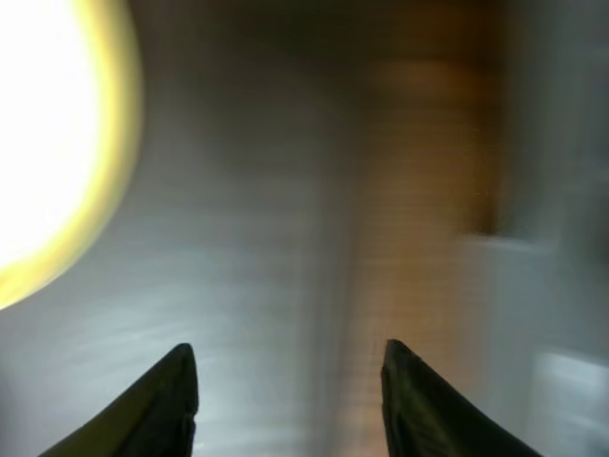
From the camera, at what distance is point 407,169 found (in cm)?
20.9

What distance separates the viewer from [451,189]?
0.710 feet

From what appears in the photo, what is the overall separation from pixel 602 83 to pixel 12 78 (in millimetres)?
277

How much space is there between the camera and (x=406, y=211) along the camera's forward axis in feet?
0.701

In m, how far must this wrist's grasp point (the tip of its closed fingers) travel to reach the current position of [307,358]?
0.125

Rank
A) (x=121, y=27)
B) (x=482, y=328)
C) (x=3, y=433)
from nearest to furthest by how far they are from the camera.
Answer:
(x=121, y=27)
(x=3, y=433)
(x=482, y=328)

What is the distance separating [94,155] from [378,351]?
0.563 ft

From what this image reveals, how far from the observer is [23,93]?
0.157m

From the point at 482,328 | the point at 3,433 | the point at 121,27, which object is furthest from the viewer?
the point at 482,328

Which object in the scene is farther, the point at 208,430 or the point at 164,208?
the point at 208,430

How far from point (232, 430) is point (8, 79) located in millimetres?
193

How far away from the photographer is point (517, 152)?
220mm

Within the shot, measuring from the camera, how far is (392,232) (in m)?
0.215

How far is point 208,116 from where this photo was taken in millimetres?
179

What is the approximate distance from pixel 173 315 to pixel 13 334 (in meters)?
0.071

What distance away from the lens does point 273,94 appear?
7.25 inches

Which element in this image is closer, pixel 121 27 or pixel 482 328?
pixel 121 27

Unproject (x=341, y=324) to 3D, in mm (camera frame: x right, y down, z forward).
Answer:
(19, 50, 216)

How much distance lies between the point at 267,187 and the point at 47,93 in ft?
0.323

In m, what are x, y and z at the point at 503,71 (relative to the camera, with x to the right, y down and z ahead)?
(0.099, -0.078, 0.209)

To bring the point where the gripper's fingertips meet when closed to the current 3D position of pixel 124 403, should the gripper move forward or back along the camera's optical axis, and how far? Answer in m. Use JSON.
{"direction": "back", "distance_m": 0.030}

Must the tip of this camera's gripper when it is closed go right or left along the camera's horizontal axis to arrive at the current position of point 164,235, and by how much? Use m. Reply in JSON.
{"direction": "left", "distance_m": 0.059}

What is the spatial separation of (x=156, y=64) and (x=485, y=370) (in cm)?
23.8

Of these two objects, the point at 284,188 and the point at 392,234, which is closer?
the point at 284,188

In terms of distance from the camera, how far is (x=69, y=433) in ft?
0.634

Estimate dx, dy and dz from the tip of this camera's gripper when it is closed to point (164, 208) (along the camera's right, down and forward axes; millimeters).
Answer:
(-58, -43, 88)

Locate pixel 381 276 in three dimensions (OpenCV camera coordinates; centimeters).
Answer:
(4.0, 2.5, 21.8)
